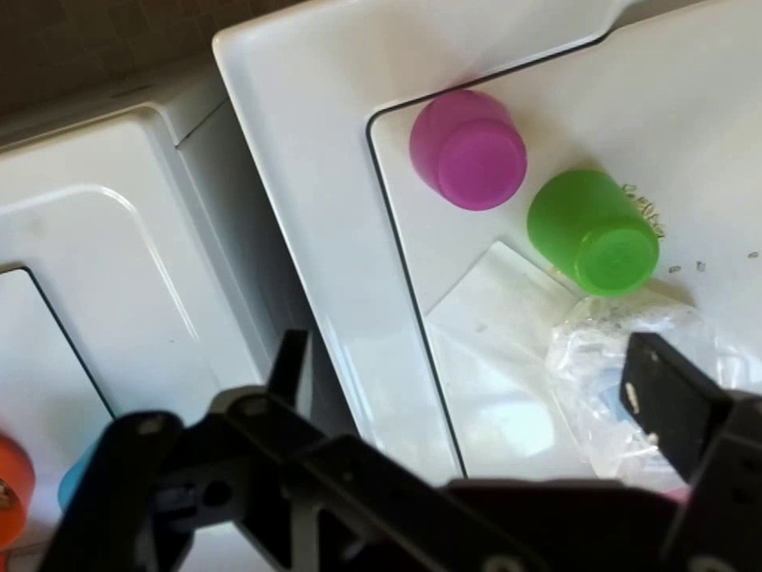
1. real length of the cup at pixel (592, 235)? Measure in cm. Number only.
10
2. To pick up the cup at pixel (592, 235), how wide is it across? Measure in cm. Number only.
7
3. Give me the depth of the cup at pixel (592, 235). Measure in cm. Number only.
37
